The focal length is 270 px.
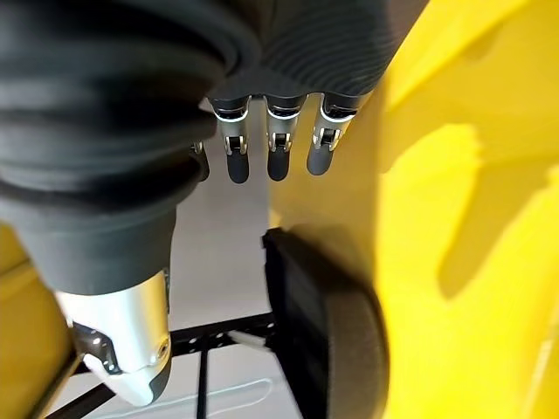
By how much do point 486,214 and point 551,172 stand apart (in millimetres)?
26

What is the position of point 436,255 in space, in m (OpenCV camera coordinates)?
(0.080, 0.015, 0.130)

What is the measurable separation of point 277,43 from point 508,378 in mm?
138

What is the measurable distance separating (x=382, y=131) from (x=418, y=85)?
0.034 metres

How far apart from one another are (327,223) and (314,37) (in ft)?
0.657

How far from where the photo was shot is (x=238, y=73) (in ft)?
0.242

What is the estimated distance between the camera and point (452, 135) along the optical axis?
0.367 ft

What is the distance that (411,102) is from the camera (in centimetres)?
13.2

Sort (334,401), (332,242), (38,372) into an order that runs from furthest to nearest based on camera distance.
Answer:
1. (38,372)
2. (332,242)
3. (334,401)

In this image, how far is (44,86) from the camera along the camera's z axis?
3.9 centimetres

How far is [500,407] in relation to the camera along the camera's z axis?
106mm

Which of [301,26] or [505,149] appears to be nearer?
[301,26]

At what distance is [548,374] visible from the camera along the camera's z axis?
0.284ft

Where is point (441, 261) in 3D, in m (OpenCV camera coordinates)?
(0.081, 0.018, 0.128)

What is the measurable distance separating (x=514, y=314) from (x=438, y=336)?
0.047 meters

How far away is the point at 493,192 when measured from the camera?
0.098 meters

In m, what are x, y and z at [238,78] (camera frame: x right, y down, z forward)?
(-0.009, -0.044, 0.084)

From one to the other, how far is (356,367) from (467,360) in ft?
0.225

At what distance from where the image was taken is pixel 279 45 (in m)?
0.067

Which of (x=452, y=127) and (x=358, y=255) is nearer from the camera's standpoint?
(x=452, y=127)

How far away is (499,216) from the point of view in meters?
0.098

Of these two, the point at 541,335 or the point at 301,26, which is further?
the point at 541,335

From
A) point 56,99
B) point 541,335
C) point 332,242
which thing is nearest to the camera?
point 56,99
